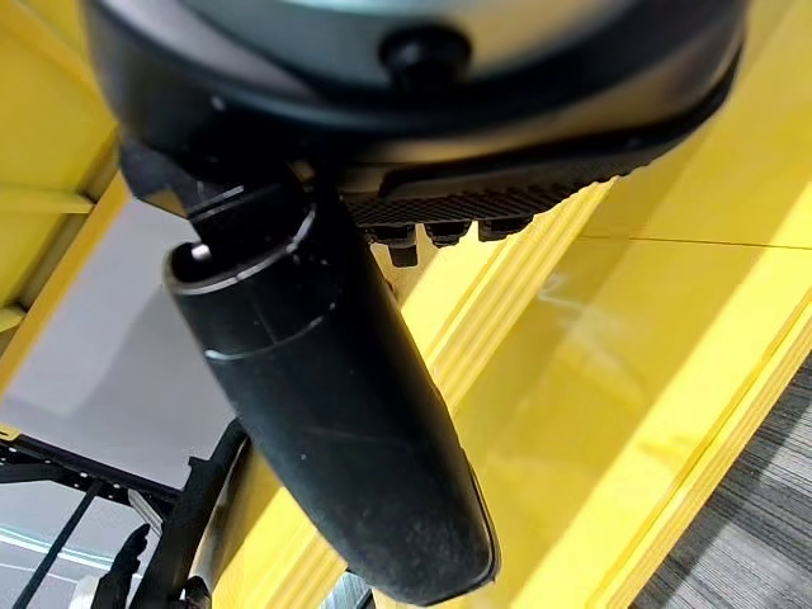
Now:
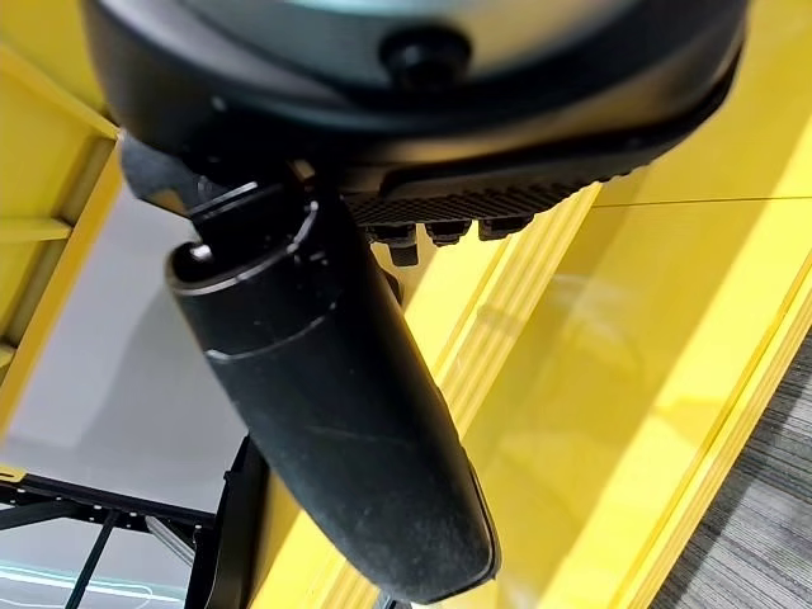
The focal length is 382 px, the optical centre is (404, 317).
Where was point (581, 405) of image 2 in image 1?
[563, 428]
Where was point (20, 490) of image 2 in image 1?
[12, 449]
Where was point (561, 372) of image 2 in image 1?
[547, 394]
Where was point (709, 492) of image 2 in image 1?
[676, 527]
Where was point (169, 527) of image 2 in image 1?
[149, 502]
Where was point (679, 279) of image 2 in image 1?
[670, 315]
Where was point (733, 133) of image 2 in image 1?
[738, 179]
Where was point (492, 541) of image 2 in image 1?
on the gripper
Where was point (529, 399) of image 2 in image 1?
[514, 417]
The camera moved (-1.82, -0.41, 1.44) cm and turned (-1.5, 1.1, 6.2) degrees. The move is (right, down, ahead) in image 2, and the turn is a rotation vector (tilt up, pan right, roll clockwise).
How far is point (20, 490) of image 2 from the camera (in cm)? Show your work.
In image 1: (12, 449)
Lens distortion: small
Without the rotation = (12, 449) rotated by (1.5, -1.1, -6.2) degrees = (17, 483)
Parallax in y = 483 - 490 = -7 px, too small to triangulate
Estimated depth ≈ 63.0 cm
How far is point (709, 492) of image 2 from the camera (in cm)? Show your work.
In image 1: (676, 527)
Lens distortion: small
Without the rotation = (676, 527) rotated by (1.5, -1.1, -6.2) degrees = (682, 482)
Parallax in x = 682 - 709 = -27 px
Pixels from centre = 682 - 404 = 278 px
Depth = (focal length · move right - pixels from centre · move ahead) / parallax = (382 · (-1.82) - 278 · 1.44) / (-27) = (-695.24 - 400.32) / (-27) = -1095.56 / (-27) = 40.6 cm
